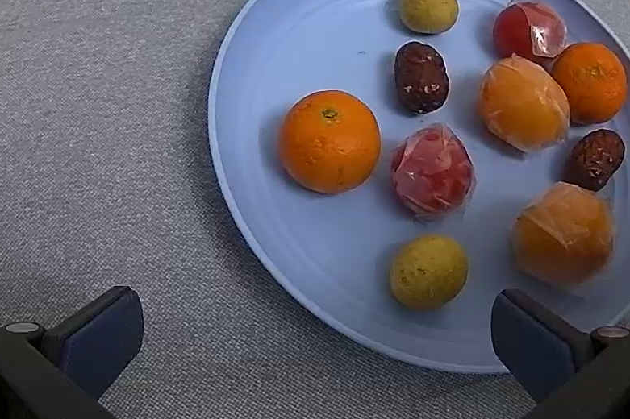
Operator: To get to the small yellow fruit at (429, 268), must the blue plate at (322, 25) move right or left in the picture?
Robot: Right
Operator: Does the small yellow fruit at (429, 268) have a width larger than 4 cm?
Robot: No
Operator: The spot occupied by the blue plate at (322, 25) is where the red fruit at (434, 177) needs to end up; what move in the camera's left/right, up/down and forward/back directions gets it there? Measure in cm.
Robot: 4.0 cm left; 6.6 cm up; 5.3 cm forward
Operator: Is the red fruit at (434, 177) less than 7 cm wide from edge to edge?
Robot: Yes
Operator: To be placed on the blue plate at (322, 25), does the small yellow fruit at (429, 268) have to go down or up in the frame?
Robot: Up
